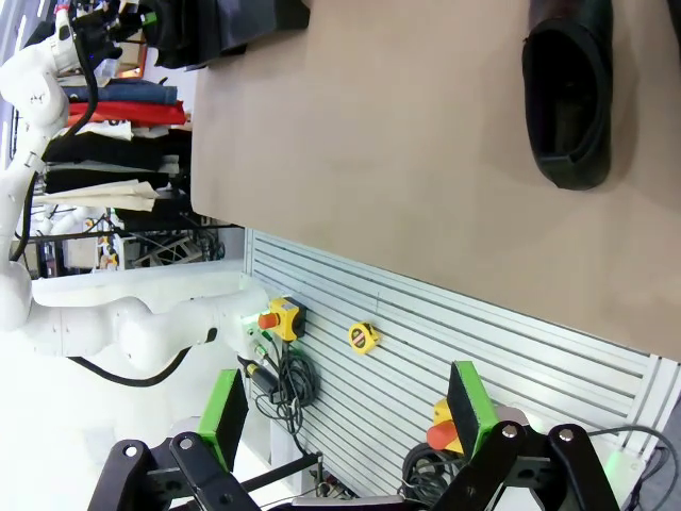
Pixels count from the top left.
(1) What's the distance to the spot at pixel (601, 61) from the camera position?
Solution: 20.7 centimetres
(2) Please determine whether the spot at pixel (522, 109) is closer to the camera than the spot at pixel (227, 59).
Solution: yes
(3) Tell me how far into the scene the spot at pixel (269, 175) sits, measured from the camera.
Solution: 69.8 centimetres
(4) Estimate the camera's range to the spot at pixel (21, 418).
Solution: 112.7 centimetres
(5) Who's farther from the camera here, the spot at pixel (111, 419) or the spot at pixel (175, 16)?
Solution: the spot at pixel (111, 419)
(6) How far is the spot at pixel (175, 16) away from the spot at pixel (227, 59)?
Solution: 20.7 centimetres
